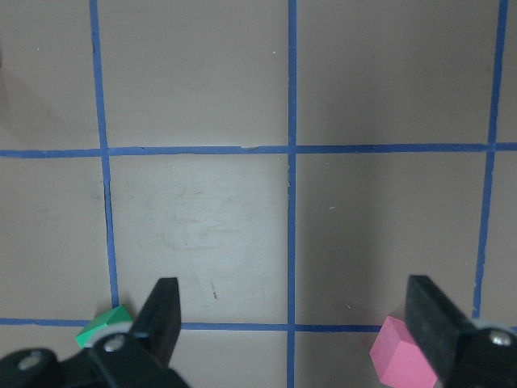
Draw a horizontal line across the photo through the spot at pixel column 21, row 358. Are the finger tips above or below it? Above
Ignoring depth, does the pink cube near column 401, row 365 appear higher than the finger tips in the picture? No
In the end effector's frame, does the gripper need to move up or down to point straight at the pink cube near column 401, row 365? Down
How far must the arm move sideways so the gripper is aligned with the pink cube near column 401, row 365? Right by 14.2 centimetres
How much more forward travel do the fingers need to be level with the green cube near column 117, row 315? 30.4 centimetres
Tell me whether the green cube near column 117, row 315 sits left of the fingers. Yes
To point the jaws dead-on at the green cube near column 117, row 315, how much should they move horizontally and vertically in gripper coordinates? Left by 21.4 centimetres, down by 19.1 centimetres
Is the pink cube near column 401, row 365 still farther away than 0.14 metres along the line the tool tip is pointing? Yes
